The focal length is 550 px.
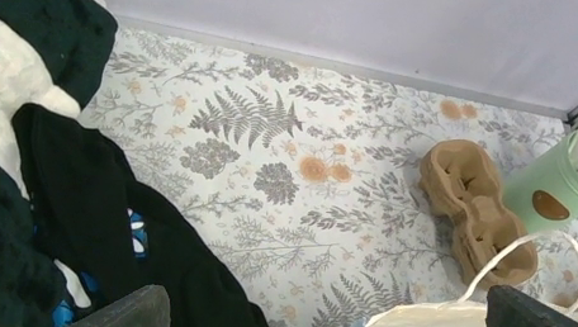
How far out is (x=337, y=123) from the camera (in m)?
0.80

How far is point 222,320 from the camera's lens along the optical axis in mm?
563

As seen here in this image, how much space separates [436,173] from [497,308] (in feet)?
1.99

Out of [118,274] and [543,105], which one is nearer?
[118,274]

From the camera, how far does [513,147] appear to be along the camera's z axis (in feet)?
2.96

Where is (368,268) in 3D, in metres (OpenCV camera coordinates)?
(0.104, 0.136, 0.695)

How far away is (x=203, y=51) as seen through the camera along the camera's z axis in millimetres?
788

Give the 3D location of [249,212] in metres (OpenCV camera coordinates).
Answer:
(-0.048, 0.062, 0.682)

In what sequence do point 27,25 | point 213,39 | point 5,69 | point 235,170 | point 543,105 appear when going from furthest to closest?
point 543,105
point 213,39
point 235,170
point 27,25
point 5,69

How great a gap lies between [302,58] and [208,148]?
8.84 inches

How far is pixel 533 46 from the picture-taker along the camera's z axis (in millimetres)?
860

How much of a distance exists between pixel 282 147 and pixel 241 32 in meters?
0.19

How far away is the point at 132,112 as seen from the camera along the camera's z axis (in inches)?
27.63

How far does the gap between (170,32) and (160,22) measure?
1.8 cm

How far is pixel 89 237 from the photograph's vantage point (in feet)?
1.72

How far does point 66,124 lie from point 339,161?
0.35m

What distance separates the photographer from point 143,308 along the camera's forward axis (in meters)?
0.13

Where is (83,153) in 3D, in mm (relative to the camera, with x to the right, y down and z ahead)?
(-200, -8, 557)

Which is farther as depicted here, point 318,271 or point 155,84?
point 155,84

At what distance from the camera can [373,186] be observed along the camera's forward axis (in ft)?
2.50

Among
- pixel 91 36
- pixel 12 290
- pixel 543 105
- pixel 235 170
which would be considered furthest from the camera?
pixel 543 105

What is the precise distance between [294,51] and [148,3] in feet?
0.69

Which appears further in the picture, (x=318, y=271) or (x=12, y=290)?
(x=318, y=271)
